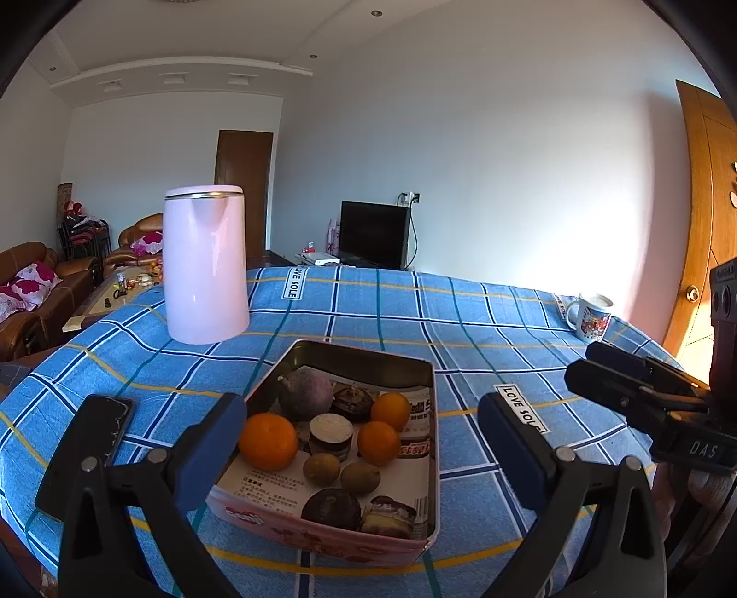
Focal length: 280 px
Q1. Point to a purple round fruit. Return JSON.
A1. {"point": [305, 394]}

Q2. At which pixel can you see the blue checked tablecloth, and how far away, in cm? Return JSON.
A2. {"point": [461, 322], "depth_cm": 50.0}

